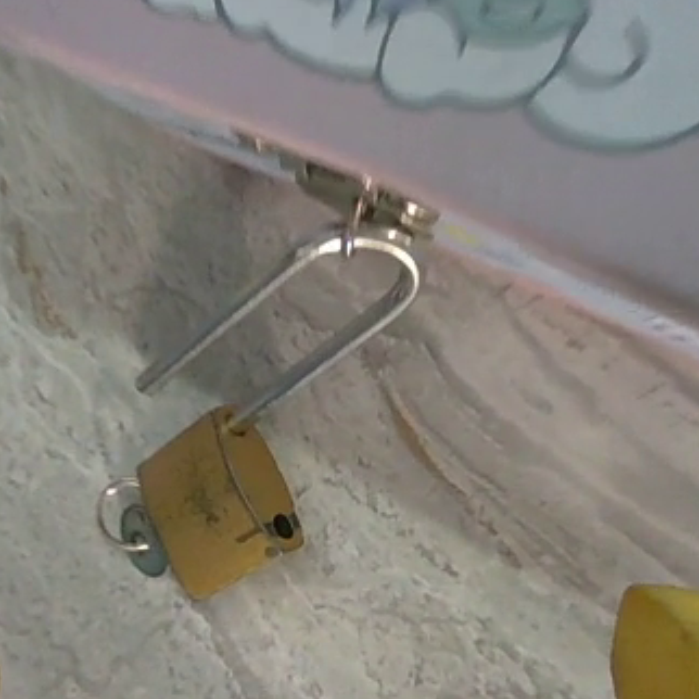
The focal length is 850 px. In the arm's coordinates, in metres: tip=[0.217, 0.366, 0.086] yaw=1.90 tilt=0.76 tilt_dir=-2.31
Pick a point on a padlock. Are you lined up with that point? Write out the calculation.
Padlock: pixel (222, 530)
Going straight down, the gripper lands at: (462, 576)
Error right in the image ≈ -0.038 m
Error up in the image ≈ 0.009 m
Image right, in the arm's axes = (cos(yaw), sin(yaw)) = (cos(1.90), sin(1.90)) = (-0.323, 0.946)
Image up, in the arm's axes = (-sin(yaw), cos(yaw)) = (-0.946, -0.323)
Move = error right × image right + error up × image up = -0.038 × (-0.323, 0.946) + 0.009 × (-0.946, -0.323) = (0.004, -0.039) m
Target = tip + move = (0.217, 0.366) + (0.004, -0.039) = (0.221, 0.327) m
Length of the move = √(0.004² + (-0.039)²) = 0.039 m
Lined up (within 0.02 m)? 0.039 ≥ 0.02, so no
